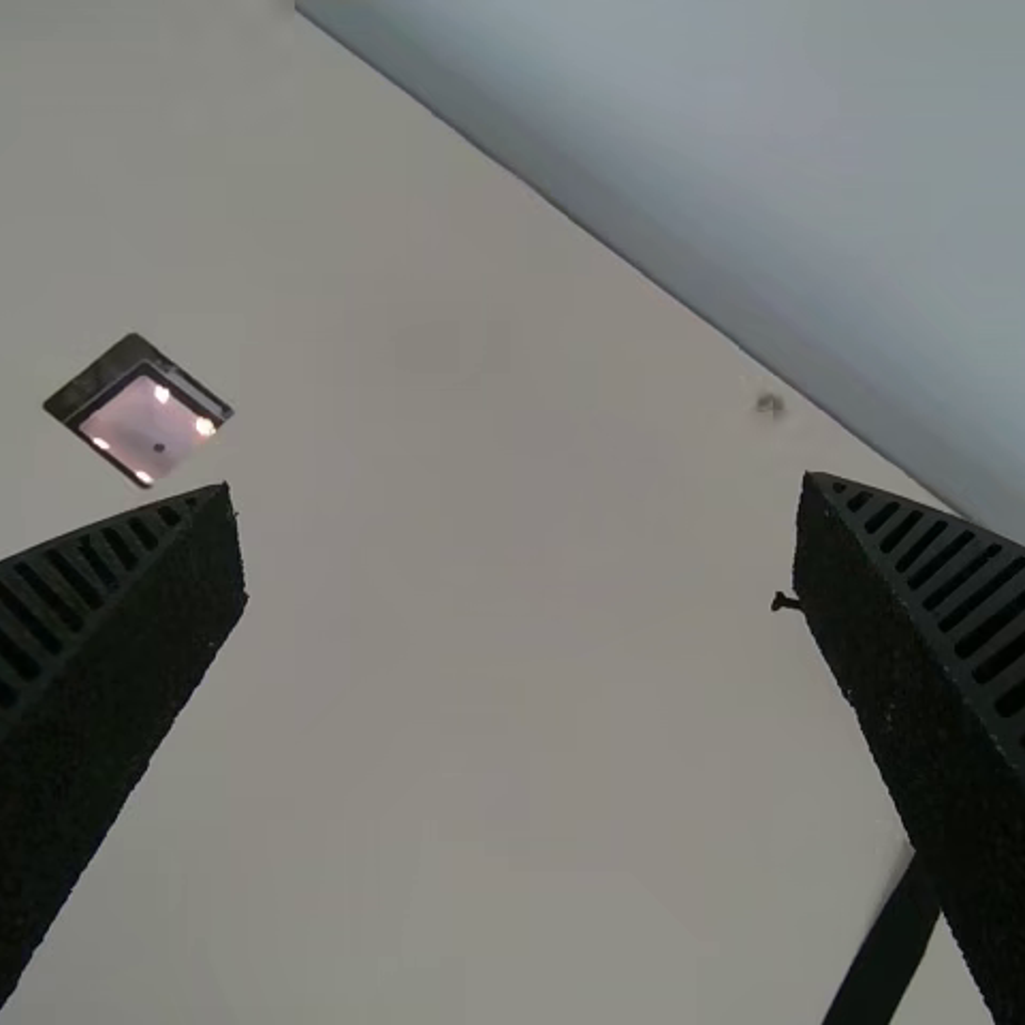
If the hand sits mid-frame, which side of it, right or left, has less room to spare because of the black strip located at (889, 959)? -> Right.
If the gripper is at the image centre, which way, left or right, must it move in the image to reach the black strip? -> Right.
